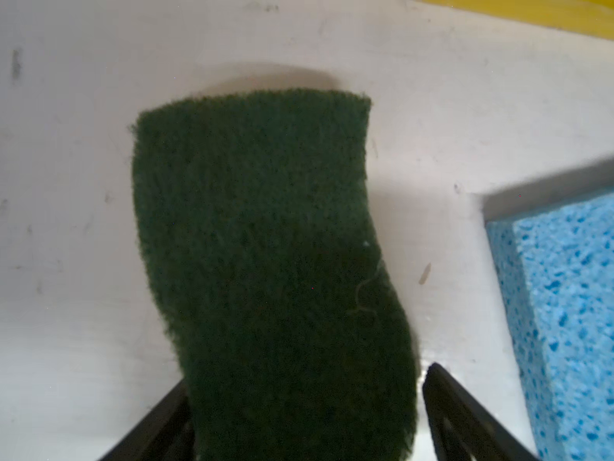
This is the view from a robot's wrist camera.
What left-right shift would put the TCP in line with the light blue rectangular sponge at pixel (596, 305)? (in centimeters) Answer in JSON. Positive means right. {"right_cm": 9.5}
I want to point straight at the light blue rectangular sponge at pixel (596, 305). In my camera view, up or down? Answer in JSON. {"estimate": "up"}
